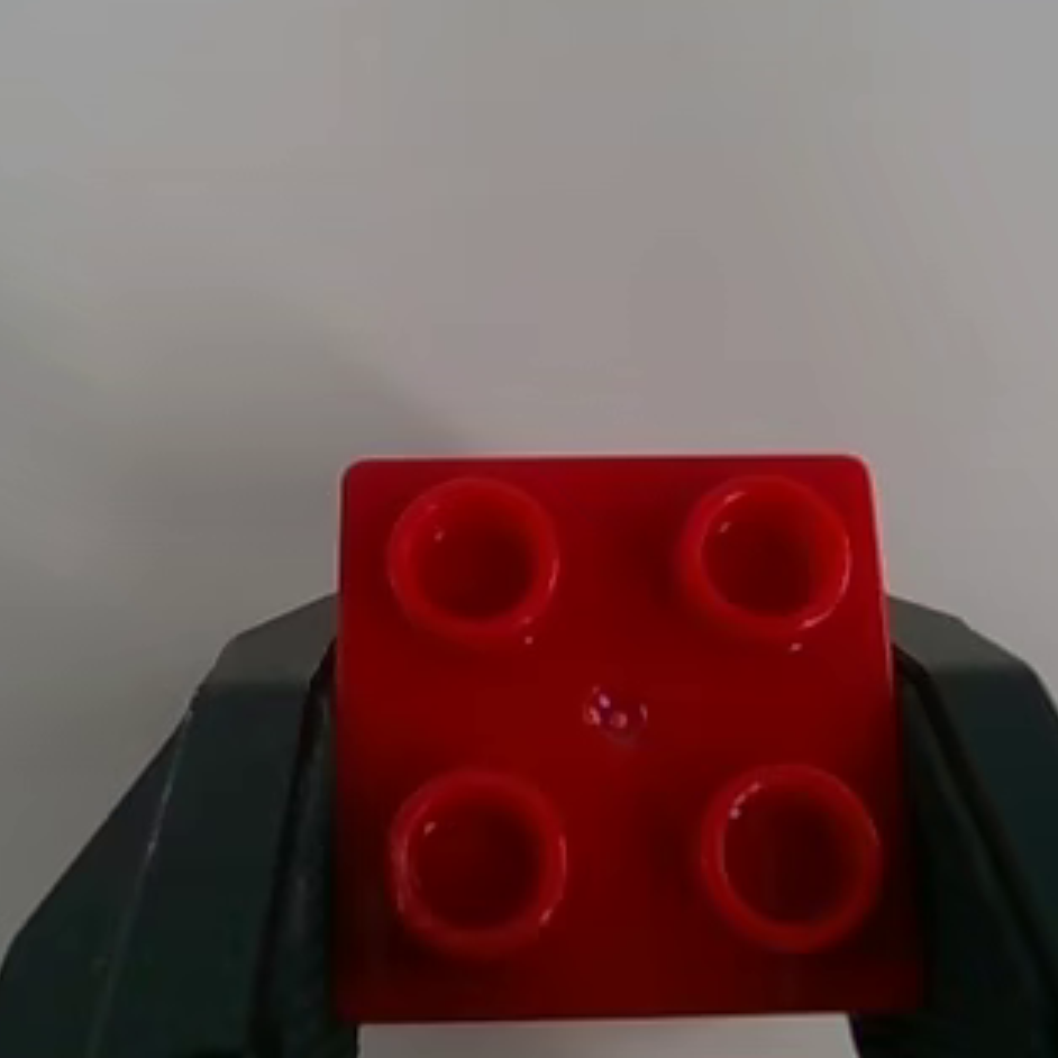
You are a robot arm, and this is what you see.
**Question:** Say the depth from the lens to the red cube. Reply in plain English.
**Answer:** Approximately 7.6 centimetres.

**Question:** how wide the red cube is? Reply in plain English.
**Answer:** My estimate is 3.2 centimetres.

